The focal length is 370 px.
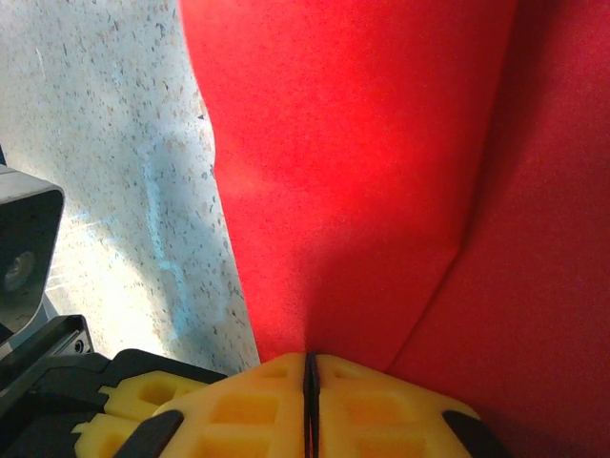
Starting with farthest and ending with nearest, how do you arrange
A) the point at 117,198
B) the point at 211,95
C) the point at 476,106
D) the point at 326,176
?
the point at 117,198 > the point at 211,95 > the point at 326,176 > the point at 476,106

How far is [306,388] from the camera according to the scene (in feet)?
0.242

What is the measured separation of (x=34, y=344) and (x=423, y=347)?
128mm

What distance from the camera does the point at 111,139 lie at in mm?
166

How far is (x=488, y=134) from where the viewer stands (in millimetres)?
51

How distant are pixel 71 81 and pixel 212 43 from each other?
14.2 cm

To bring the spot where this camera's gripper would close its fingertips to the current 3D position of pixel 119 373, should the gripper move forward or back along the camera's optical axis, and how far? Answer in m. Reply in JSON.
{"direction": "forward", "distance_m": 0.020}

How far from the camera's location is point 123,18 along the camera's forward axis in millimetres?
125

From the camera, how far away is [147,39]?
0.117 meters

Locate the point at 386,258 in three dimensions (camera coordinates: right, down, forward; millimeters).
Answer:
(14, 5, 68)

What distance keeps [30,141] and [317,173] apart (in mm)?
344

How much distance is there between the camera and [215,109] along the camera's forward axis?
9.3 cm

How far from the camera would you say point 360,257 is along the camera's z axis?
72mm

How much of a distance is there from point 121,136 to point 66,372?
9.4cm

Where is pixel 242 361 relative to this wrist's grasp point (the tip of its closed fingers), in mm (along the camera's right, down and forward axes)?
(-23, 9, 34)

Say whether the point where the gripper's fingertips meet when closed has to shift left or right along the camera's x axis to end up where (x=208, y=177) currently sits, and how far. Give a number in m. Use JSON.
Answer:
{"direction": "left", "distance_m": 0.031}

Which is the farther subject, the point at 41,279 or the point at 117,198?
the point at 117,198

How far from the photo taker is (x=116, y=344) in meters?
0.272

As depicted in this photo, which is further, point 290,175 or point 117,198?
point 117,198

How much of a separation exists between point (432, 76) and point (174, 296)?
0.137m

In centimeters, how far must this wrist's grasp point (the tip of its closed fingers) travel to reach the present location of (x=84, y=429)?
6.0

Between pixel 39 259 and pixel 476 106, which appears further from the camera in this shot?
pixel 39 259

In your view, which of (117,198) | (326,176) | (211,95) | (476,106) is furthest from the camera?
(117,198)

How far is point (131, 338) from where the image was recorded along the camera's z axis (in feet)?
0.767

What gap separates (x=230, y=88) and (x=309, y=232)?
0.039 metres

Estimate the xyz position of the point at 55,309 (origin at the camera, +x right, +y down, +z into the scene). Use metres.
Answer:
(-0.349, 0.107, 0.514)

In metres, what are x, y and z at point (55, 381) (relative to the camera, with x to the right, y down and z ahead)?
(-0.072, 0.042, 0.105)
